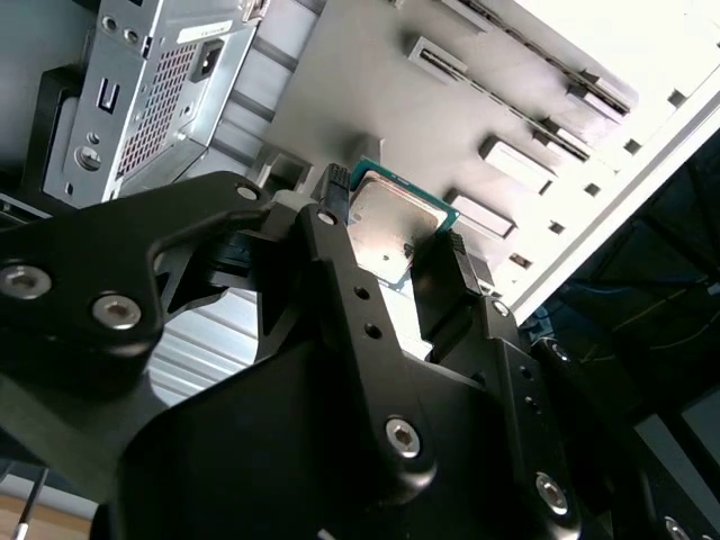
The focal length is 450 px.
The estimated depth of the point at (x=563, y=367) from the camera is 4in.
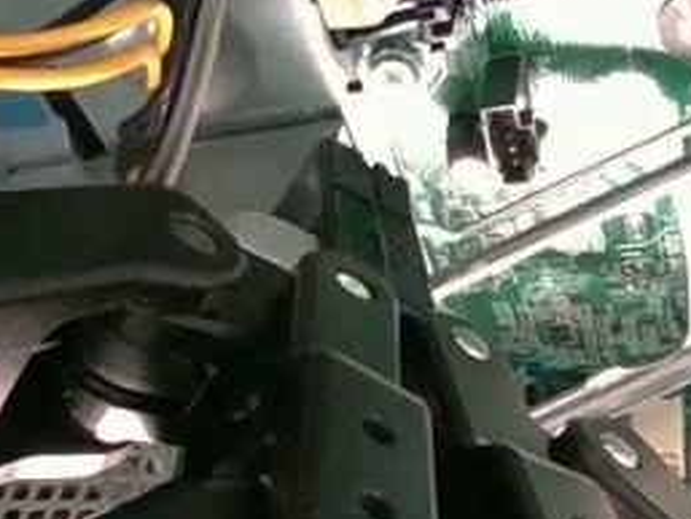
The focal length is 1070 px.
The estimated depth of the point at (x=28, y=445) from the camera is 4in.
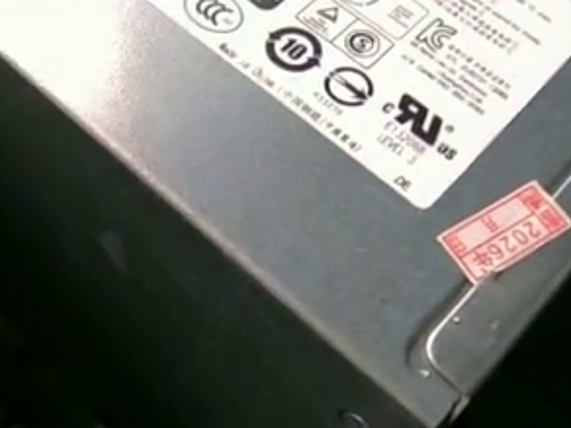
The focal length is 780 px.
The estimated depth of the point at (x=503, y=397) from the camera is 10in.
